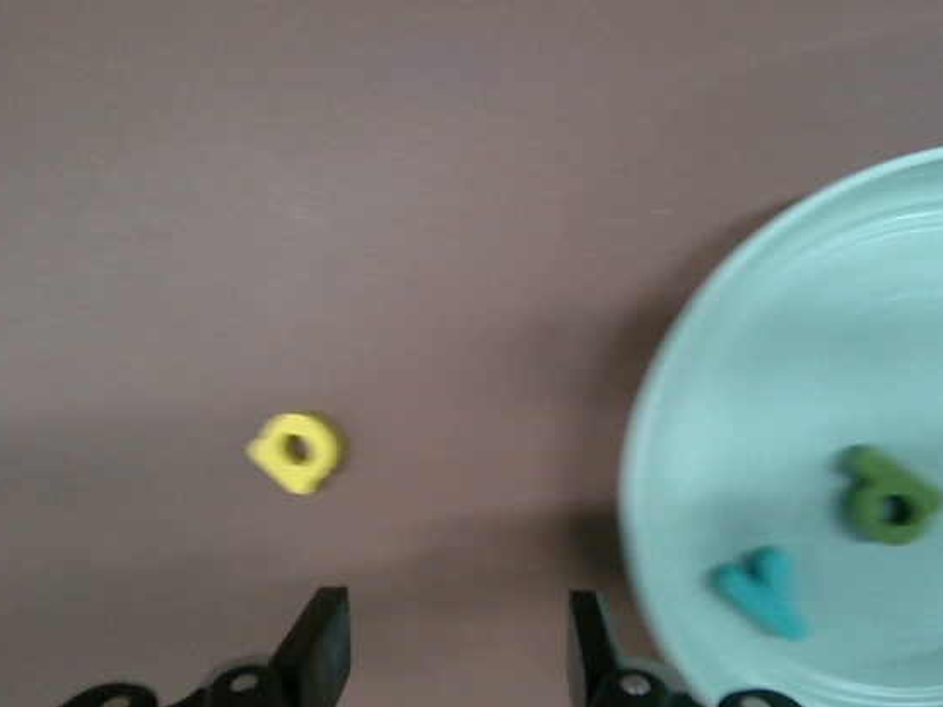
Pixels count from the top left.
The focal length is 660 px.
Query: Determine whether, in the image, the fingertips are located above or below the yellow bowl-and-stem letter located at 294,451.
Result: below
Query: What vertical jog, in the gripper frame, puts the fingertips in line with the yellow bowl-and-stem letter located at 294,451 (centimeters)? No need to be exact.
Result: up by 3 centimeters
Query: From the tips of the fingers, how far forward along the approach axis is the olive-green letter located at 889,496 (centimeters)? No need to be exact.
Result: 5 centimeters
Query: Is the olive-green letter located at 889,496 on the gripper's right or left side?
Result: right
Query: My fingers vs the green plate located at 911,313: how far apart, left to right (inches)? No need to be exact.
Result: right by 5 inches
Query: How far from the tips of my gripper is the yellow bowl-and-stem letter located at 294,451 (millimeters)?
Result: 97 millimeters
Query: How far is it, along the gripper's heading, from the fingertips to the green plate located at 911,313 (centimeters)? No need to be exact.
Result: 5 centimeters
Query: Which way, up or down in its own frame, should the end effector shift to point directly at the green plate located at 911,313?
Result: up
